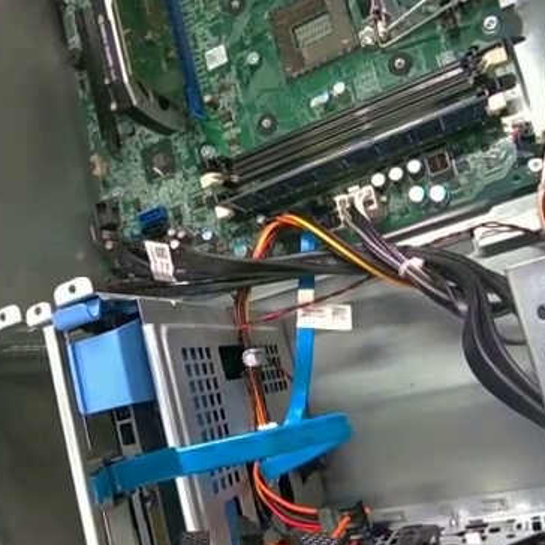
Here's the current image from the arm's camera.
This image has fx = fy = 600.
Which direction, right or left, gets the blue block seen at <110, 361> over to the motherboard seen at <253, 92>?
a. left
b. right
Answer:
b
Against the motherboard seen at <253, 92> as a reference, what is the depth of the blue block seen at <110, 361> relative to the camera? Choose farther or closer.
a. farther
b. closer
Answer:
b
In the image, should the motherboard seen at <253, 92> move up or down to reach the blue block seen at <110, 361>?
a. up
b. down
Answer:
b
